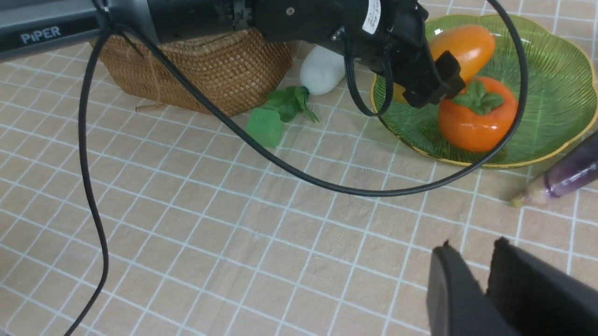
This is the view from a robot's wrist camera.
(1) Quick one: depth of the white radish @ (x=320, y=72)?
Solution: 22.3 inches
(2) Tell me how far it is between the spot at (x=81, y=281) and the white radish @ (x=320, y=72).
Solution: 15.3 inches
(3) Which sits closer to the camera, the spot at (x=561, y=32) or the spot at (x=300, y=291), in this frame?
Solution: The spot at (x=300, y=291)
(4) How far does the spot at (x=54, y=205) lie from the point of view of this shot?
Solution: 22.2 inches
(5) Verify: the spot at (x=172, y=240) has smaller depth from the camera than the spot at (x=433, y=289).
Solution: No
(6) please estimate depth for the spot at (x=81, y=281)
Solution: 19.4 inches
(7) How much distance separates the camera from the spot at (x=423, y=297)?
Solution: 16.4 inches
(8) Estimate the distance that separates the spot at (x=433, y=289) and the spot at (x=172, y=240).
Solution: 17.7 inches
